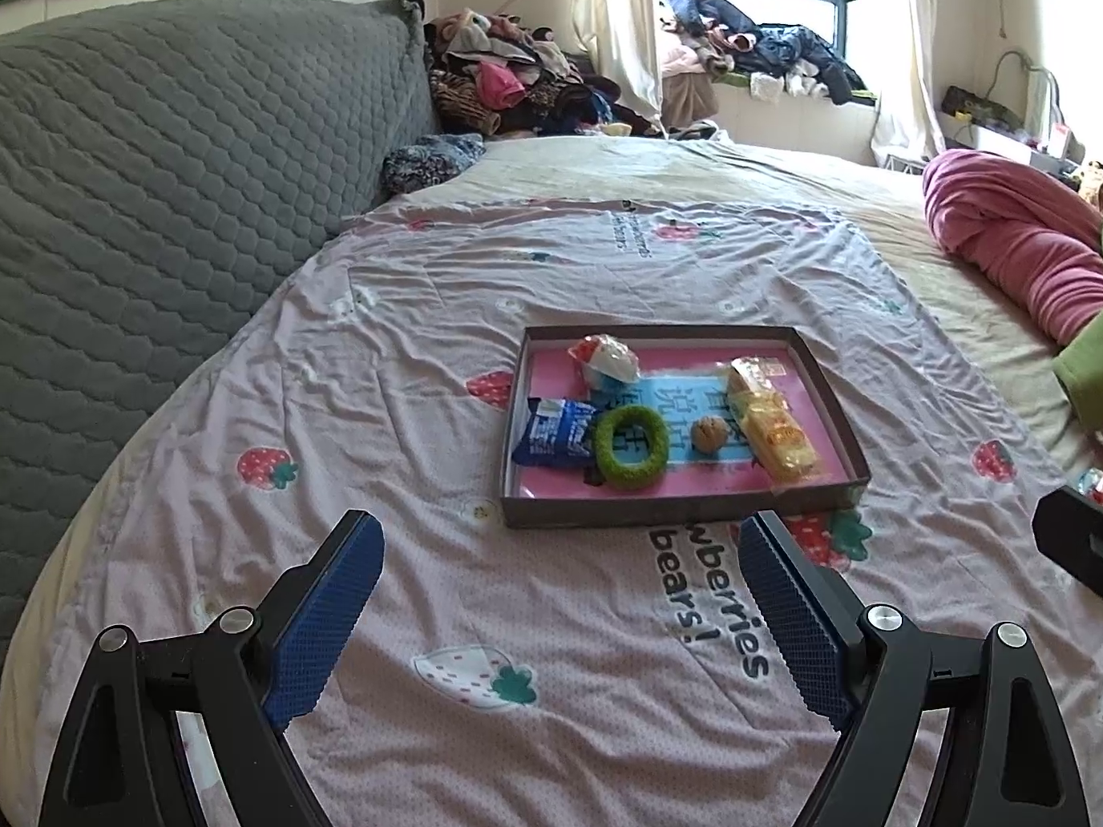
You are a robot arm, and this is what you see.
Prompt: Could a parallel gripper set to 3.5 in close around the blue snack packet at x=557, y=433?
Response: yes

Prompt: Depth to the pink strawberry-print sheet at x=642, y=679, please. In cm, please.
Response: 26.7 cm

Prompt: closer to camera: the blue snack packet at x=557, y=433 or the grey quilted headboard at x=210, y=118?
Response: the blue snack packet

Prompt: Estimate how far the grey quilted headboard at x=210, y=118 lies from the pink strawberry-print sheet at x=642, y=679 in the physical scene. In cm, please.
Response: 93.0 cm

